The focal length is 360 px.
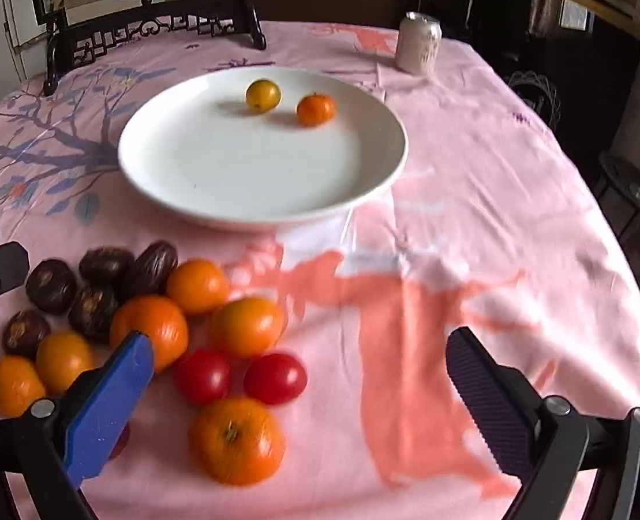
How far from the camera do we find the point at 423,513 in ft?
0.457

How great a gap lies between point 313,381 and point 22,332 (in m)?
0.186

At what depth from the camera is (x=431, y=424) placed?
0.580ft

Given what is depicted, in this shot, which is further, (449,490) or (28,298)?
(28,298)

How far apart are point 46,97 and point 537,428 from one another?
2.212 feet

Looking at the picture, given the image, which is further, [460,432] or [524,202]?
[524,202]

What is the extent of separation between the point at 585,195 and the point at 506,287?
0.191m

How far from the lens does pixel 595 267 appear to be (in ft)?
0.805

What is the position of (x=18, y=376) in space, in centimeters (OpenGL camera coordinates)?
(-16.2, -6.9, -13.4)

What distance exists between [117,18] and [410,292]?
2.029ft

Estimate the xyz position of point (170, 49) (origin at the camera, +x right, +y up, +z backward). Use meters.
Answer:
(-0.260, 0.365, -0.501)

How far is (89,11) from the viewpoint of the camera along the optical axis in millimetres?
947

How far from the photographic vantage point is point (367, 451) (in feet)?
0.549

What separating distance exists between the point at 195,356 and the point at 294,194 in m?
0.154

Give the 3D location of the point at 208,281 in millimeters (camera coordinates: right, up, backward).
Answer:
(-63, -13, -195)

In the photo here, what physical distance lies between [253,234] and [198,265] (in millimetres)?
63

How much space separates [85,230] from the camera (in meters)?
0.242

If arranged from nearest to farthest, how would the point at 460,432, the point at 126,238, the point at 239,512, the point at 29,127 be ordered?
the point at 239,512 → the point at 460,432 → the point at 126,238 → the point at 29,127

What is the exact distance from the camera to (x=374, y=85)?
1.406 ft

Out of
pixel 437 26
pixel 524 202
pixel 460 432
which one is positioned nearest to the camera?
pixel 460 432

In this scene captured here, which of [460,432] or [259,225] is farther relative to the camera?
[259,225]

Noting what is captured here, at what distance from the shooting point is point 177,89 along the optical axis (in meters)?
0.330

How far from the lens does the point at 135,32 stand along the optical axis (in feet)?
1.517
